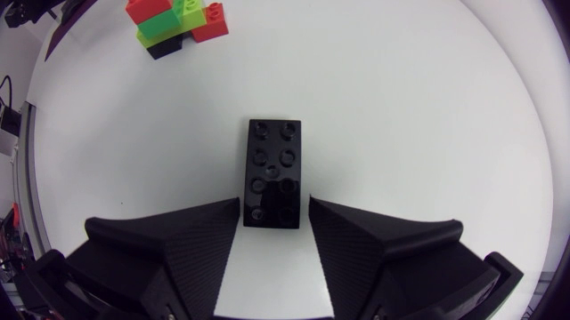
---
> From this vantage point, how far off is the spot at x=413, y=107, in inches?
Roughly 5.6 inches.
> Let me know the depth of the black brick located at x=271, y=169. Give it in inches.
Roughly 4.5 inches.
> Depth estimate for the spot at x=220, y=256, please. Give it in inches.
Roughly 3.0 inches.
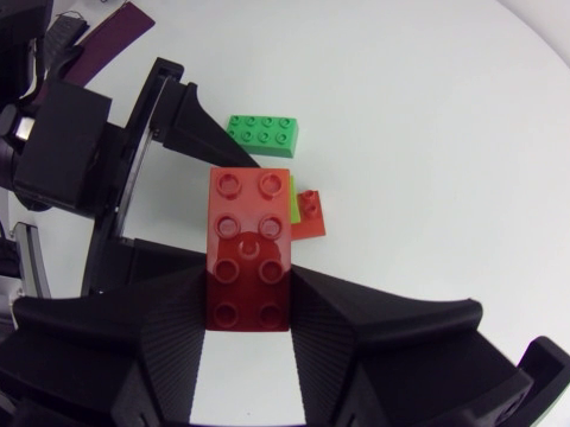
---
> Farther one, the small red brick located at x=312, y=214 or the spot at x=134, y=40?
The spot at x=134, y=40.
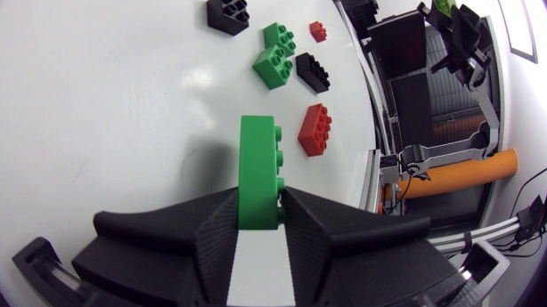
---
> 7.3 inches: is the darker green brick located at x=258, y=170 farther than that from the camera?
Nope.
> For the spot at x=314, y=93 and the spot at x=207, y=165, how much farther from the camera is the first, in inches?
Roughly 6.3 inches.
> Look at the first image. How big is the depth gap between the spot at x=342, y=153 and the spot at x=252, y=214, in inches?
Roughly 1.1 inches.
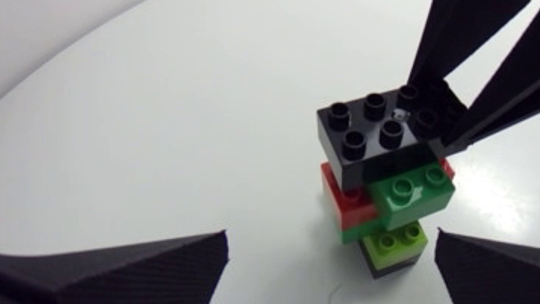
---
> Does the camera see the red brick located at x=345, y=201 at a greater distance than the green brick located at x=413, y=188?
Yep.
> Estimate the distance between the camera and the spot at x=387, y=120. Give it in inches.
Roughly 5.3 inches.
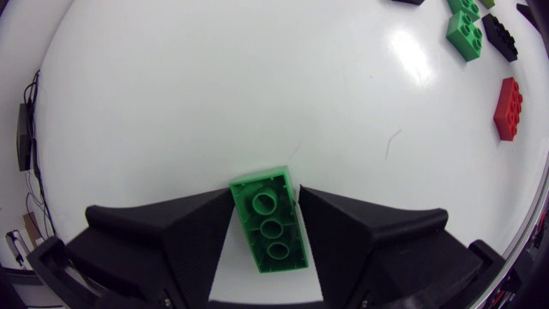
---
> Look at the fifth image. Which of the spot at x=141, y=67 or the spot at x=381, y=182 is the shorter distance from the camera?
The spot at x=381, y=182.
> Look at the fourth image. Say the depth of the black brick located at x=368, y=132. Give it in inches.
Roughly 5.3 inches.
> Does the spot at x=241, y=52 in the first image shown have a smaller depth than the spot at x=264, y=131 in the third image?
Nope.
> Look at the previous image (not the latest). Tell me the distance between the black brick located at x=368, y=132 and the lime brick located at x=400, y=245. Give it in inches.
Roughly 2.9 inches.
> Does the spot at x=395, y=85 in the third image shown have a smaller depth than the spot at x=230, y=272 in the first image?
Nope.
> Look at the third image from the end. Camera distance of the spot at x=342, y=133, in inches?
Roughly 14.8 inches.
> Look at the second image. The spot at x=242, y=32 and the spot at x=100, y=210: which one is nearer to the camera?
The spot at x=100, y=210.
